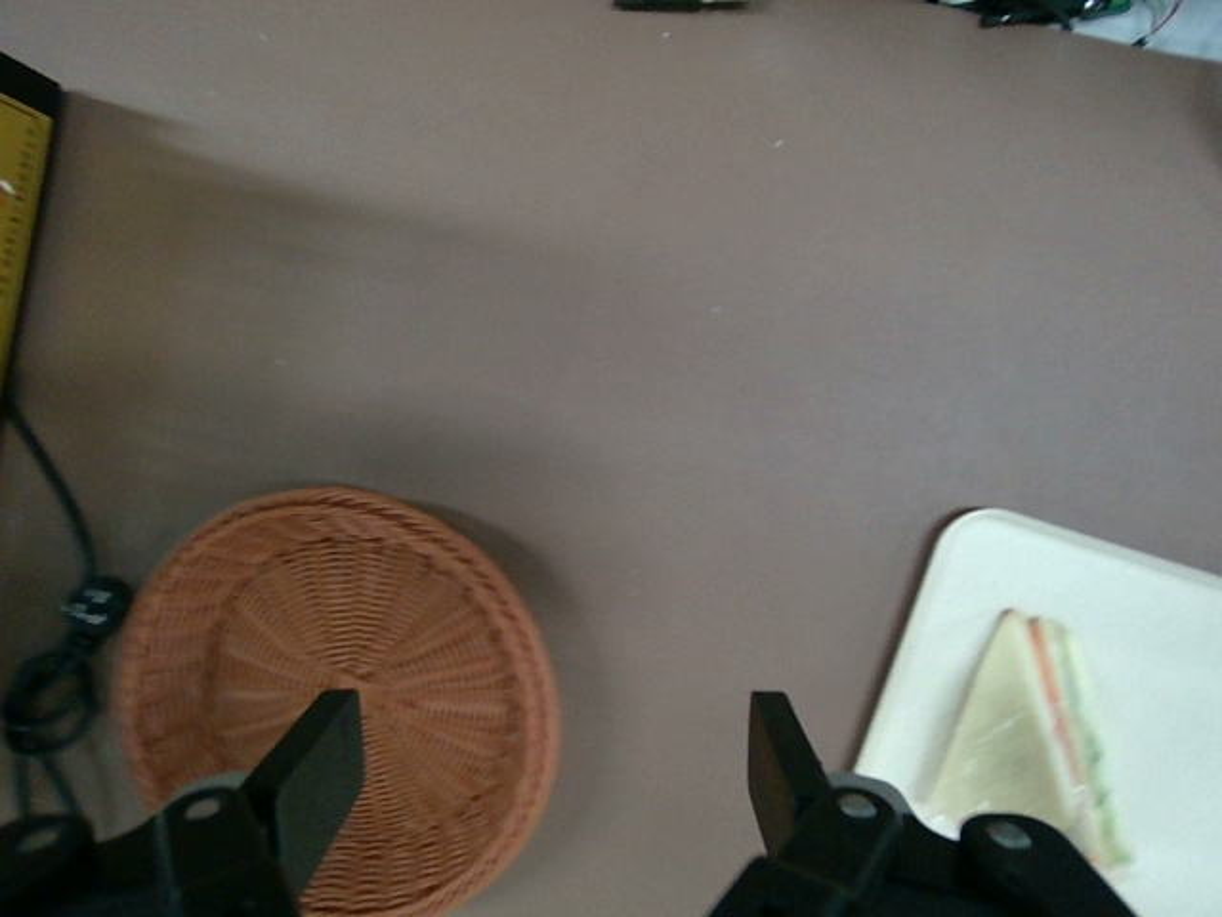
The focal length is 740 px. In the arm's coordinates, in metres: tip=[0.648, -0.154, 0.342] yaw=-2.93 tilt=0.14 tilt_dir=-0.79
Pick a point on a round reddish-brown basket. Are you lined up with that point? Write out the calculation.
Round reddish-brown basket: pixel (302, 593)
Spot straight below the gripper: (635, 522)
Error right in the picture ≈ -0.229 m
Error up in the picture ≈ -0.046 m
Picture right, in the arm's axes = (cos(yaw), sin(yaw)) = (cos(-2.93), sin(-2.93)) = (-0.978, -0.210)
Picture up, in the arm's axes = (-sin(yaw), cos(yaw)) = (0.210, -0.978)
Move = error right × picture right + error up × picture up = -0.229 × (-0.978, -0.210) + (-0.046) × (0.210, -0.978) = (0.214, 0.093) m
New position = tip + move = (0.648, -0.154) + (0.214, 0.093) = (0.862, -0.061) m
Distance to move = √(0.214² + 0.093²) = 0.233 m
Lined up (within 0.02 m)? 0.233 ≥ 0.02, so no
